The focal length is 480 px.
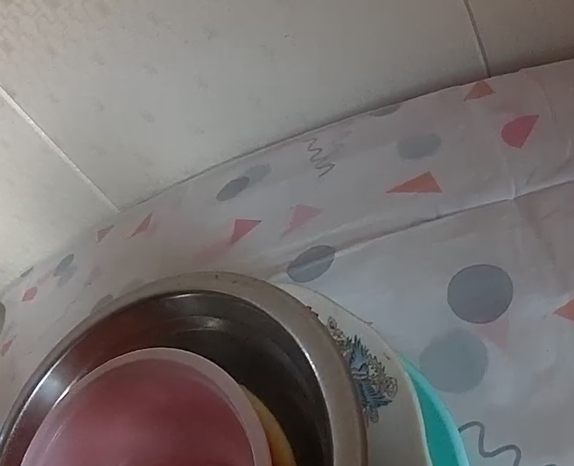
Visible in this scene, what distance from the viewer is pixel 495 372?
175 millimetres

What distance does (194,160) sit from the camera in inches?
18.37

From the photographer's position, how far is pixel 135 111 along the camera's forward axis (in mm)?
431

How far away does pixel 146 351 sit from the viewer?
15.8 cm

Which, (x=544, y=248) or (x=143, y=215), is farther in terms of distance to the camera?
(x=143, y=215)

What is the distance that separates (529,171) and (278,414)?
202 mm

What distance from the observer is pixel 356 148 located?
34.9 centimetres

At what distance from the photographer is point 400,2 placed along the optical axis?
36.3 centimetres

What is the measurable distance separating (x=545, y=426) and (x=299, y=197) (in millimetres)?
228

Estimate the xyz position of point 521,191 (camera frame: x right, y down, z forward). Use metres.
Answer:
(0.125, -0.029, 0.240)

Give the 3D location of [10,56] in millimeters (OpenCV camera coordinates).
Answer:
(-256, -187, 380)

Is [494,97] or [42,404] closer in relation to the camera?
[42,404]

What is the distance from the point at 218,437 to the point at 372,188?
196 mm

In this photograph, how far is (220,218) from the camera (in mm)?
373

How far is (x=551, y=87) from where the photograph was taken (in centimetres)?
30.3

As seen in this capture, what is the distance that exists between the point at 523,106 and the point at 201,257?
251 millimetres

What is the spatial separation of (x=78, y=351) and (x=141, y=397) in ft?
0.164

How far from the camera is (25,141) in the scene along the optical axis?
0.441m

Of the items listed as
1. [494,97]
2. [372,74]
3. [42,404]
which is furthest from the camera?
[372,74]

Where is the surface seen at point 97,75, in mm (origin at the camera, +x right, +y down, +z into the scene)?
(-171, -156, 404)

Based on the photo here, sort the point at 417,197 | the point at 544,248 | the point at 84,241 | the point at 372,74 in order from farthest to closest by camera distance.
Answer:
the point at 84,241
the point at 372,74
the point at 417,197
the point at 544,248

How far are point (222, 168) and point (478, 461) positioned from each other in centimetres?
34.8
